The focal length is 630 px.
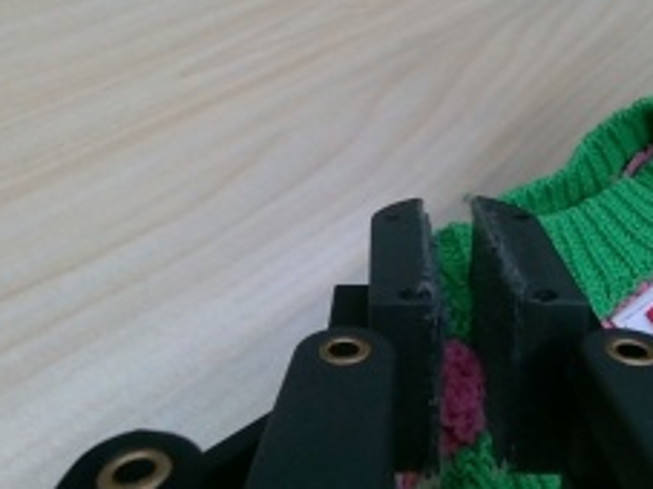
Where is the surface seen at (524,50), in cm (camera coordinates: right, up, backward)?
(10.1, 9.8, -30.3)

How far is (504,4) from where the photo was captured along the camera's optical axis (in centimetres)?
32.6

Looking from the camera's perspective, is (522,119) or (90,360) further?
(522,119)

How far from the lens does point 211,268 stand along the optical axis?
0.204m

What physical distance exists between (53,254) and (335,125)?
112 millimetres

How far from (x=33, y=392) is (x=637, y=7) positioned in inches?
14.28

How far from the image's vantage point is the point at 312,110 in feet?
0.831

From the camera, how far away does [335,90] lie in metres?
0.263

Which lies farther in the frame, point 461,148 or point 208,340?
point 461,148

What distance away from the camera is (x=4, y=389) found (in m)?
0.174

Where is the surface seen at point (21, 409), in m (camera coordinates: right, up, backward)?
(-0.078, -0.042, -0.172)

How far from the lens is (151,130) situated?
0.234m

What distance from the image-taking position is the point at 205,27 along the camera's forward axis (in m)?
0.275

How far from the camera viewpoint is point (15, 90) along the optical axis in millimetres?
237

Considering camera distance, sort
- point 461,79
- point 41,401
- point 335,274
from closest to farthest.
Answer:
point 41,401 → point 335,274 → point 461,79

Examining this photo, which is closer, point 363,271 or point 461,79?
point 363,271

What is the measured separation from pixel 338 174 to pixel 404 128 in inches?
1.60

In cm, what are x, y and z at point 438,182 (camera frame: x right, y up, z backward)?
(4.4, 2.4, -24.1)

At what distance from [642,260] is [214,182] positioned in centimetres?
14.8

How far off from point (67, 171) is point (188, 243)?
5.0 cm

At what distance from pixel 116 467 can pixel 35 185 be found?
0.176 m

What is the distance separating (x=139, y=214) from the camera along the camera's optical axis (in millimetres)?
212

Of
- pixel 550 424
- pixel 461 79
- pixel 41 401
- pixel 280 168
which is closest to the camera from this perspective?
pixel 550 424
